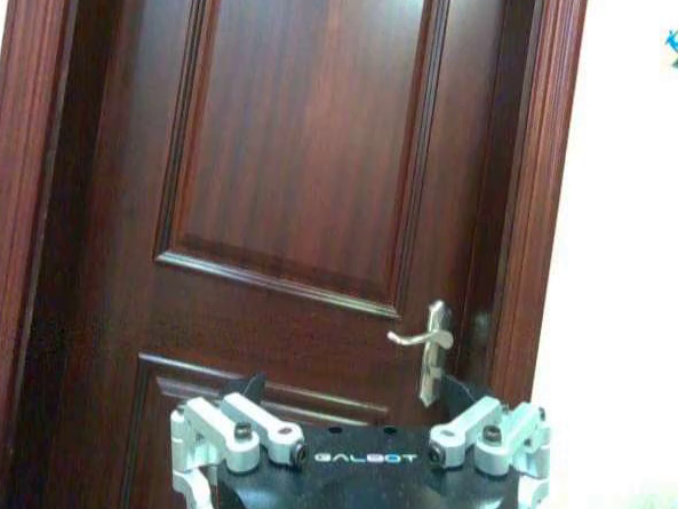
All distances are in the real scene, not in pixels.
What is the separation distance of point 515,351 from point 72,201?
72.2 cm

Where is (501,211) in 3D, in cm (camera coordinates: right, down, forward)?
(27.8, -5.6, 64.4)

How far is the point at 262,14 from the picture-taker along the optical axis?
67.5cm

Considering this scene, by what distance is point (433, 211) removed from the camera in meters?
0.708

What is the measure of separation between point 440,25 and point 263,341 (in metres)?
0.549

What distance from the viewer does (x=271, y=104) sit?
0.675 metres

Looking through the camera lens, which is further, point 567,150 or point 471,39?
point 471,39

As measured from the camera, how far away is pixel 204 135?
656 mm

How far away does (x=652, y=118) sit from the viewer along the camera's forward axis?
65.0 centimetres

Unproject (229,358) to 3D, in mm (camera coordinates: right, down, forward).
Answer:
(-194, 138, 660)

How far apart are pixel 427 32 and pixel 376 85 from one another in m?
0.123

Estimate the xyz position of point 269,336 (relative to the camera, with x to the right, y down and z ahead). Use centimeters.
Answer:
(-12.5, 11.0, 66.7)

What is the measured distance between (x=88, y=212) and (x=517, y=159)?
71.6 cm

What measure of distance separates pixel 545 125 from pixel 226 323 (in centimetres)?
58.9

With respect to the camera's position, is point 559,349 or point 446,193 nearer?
point 559,349

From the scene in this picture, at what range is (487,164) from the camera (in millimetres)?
700

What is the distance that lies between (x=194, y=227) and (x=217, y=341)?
0.510 ft

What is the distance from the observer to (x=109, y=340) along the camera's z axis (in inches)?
24.78

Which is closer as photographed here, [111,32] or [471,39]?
[111,32]

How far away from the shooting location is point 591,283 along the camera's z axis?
25.02 inches

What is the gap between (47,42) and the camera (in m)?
0.535
